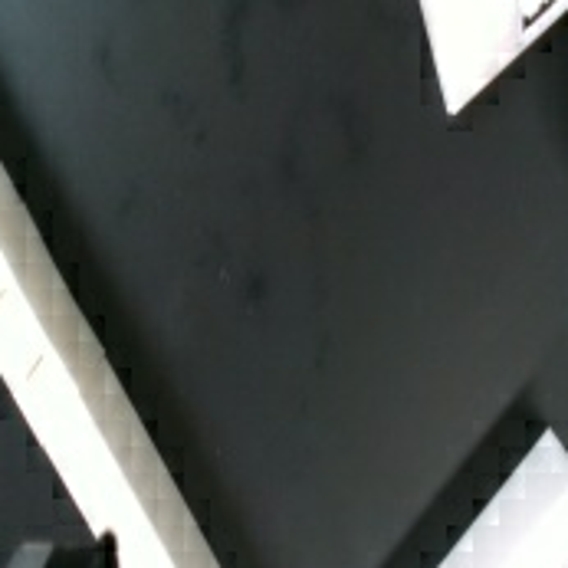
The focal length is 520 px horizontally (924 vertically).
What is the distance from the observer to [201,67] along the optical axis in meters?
0.227

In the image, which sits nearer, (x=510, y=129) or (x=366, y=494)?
(x=510, y=129)

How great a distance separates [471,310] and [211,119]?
12.9cm

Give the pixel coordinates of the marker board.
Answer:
(513, 21)

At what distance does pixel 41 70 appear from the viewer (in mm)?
228

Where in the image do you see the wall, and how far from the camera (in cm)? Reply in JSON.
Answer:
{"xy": [47, 359], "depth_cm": 21.1}

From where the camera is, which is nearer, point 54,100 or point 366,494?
point 54,100

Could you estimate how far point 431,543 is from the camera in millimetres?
255

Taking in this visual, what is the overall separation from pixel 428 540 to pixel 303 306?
93 mm

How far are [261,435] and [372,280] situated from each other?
0.067m

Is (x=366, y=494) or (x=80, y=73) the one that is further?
(x=366, y=494)

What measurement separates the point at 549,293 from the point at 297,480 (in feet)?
0.429

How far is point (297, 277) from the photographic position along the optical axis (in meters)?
0.238

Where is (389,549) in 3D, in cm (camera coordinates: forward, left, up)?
(25.6, -5.3, -7.5)

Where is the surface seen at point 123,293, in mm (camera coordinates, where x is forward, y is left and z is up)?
(240, 72, -3)

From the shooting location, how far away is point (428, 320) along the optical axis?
0.790ft

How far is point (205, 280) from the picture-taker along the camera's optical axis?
23.9 centimetres

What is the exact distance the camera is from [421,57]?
0.226 meters

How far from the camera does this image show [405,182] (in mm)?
233
